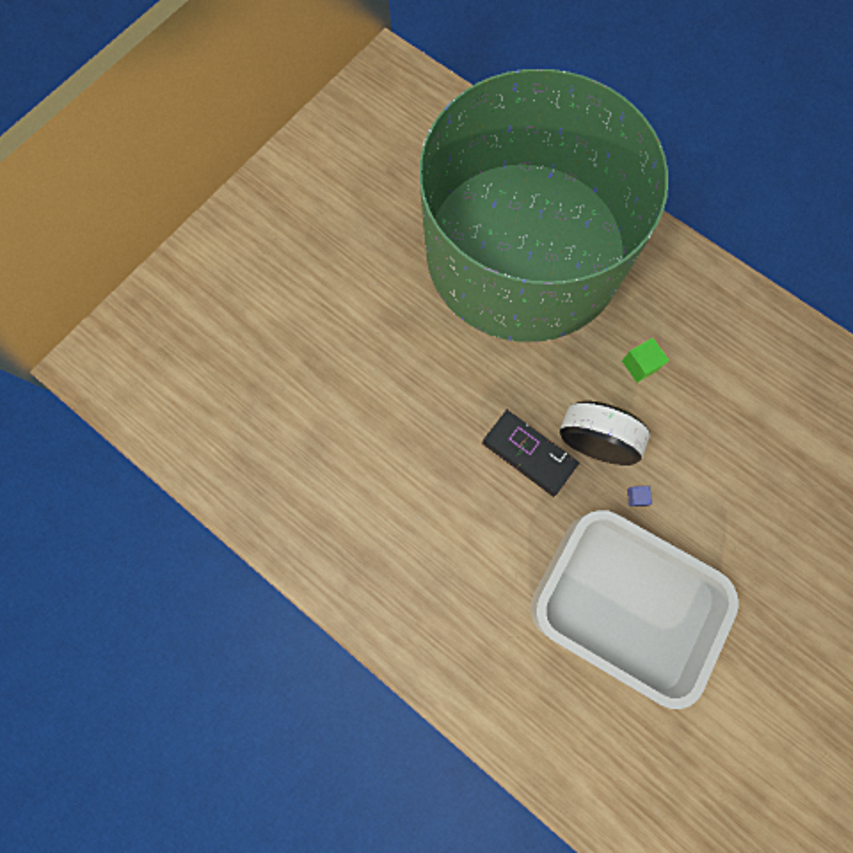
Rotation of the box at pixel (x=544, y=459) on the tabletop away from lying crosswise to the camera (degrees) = 38
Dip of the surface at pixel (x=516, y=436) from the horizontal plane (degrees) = 0
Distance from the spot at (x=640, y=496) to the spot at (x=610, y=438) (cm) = 9
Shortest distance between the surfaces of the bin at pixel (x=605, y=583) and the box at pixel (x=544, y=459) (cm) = 3
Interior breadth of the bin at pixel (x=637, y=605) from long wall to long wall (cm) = 12
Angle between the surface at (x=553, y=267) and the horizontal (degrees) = 0
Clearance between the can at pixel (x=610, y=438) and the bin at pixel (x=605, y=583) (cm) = 5
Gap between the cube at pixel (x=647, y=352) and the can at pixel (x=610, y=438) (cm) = 7
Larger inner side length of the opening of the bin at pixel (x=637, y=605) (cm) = 15
